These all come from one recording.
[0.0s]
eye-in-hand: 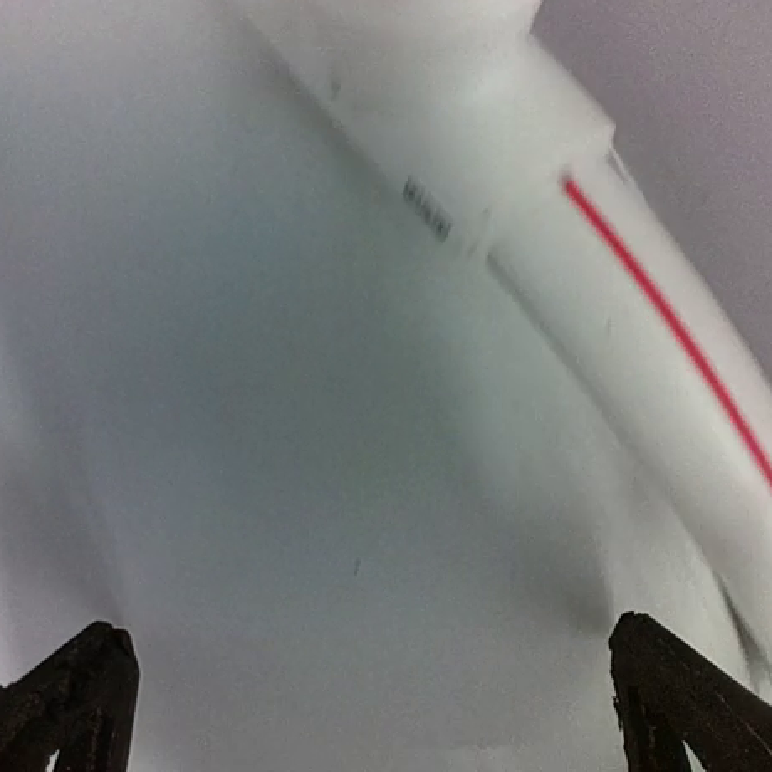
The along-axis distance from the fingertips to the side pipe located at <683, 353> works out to 2.3 cm.
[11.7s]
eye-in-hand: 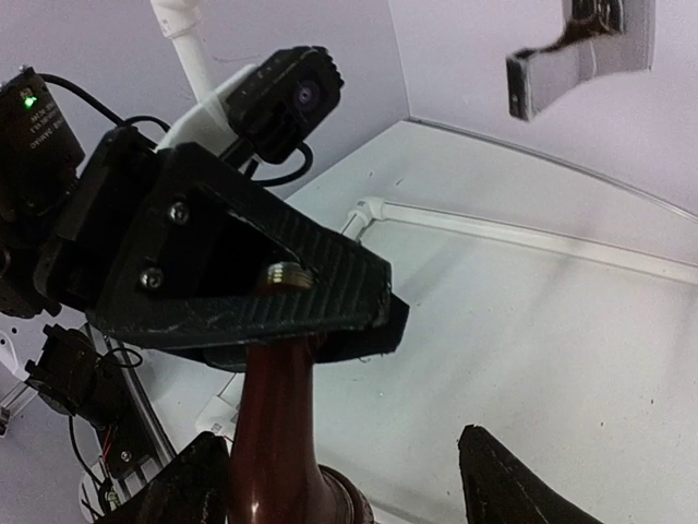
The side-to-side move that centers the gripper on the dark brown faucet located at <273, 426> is 1.8 cm to the left.
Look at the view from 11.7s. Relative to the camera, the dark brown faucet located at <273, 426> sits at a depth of 8.1 cm.
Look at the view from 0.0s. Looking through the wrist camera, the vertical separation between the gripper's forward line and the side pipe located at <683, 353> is 4.9 cm up.
